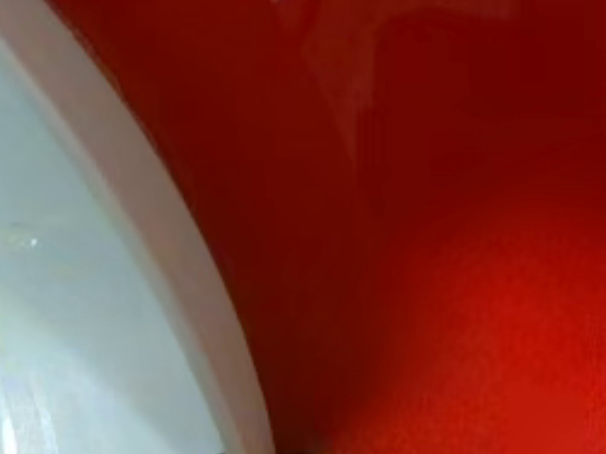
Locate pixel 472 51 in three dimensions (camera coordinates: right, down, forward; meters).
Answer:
(0.015, -0.016, 0.071)

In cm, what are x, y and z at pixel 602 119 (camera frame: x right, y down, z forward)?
(2.6, -1.0, 7.0)

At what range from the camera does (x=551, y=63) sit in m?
0.069

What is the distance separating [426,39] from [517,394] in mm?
39

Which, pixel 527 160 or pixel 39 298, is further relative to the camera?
pixel 39 298

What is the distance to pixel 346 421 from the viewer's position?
0.095 meters

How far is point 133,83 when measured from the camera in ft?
0.275

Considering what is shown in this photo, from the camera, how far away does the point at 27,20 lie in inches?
3.29

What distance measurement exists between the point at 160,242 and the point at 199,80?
0.061ft

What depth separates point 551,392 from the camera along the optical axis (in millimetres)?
84

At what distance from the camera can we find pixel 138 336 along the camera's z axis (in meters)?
0.095

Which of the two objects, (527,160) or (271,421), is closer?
(527,160)

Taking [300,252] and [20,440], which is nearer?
[300,252]

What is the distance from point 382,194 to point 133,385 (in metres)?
0.042

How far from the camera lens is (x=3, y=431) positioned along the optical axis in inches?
4.38

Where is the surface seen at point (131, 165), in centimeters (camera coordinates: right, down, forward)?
(-1.9, -0.7, 8.6)

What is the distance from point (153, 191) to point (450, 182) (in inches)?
1.29

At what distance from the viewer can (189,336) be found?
89 millimetres

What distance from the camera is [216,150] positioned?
3.32 inches
